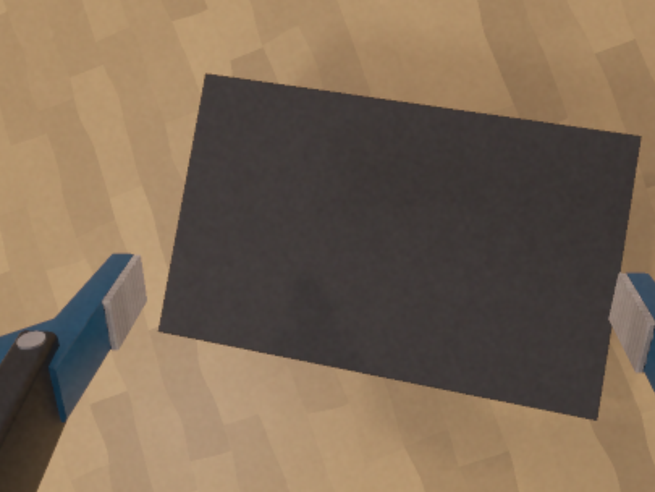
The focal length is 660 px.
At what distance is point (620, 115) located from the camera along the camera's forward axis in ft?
0.924

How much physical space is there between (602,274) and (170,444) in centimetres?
21.0

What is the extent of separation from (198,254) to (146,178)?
0.104m

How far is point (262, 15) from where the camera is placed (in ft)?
1.014

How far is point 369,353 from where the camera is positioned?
221 millimetres

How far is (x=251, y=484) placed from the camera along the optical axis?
31.0cm

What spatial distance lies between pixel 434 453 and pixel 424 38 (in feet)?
0.608

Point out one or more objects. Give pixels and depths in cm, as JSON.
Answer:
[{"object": "box", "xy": [403, 241], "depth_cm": 21.9}]

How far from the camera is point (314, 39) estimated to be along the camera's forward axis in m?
0.305

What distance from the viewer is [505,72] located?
29.0cm

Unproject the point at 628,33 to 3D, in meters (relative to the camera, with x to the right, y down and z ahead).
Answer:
(0.132, -0.093, 0.281)

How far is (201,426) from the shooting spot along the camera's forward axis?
314 mm

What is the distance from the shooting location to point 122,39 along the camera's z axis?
32.1 cm

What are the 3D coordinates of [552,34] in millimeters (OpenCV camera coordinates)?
(100, -94, 286)
